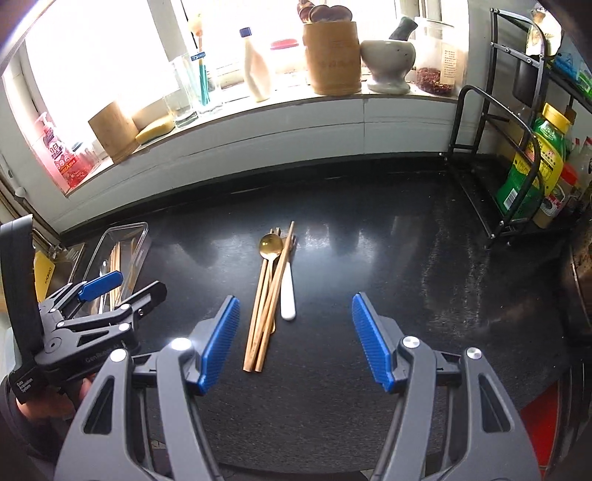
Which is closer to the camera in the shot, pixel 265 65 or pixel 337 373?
pixel 337 373

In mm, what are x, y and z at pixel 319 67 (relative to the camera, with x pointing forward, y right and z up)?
(288, 36, 286)

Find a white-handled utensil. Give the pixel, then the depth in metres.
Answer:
(288, 292), 0.318 metres

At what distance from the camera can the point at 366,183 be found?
0.433 meters

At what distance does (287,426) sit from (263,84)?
53.2 centimetres

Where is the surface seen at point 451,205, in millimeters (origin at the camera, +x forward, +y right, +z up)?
(367, 301, 75)

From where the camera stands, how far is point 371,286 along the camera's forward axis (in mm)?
311

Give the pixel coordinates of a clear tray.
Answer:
(141, 240)

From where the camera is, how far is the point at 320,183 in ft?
1.485

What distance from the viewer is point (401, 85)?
30.2 cm

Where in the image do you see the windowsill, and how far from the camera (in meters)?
(259, 107), 0.346 meters

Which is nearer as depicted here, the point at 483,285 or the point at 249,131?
the point at 483,285

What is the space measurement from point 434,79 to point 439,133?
0.119m

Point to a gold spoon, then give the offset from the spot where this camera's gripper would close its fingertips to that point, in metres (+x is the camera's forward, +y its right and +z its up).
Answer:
(270,244), offset (0.227, -0.043, 0.034)

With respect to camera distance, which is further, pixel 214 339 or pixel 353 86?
pixel 353 86

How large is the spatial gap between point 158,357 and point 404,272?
32.8 centimetres

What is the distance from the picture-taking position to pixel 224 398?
248mm

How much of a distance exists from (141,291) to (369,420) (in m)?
0.284

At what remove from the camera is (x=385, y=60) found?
0.853ft

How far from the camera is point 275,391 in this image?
24.8 centimetres

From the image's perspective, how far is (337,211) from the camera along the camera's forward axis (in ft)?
1.316

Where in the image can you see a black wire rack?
(496, 177)
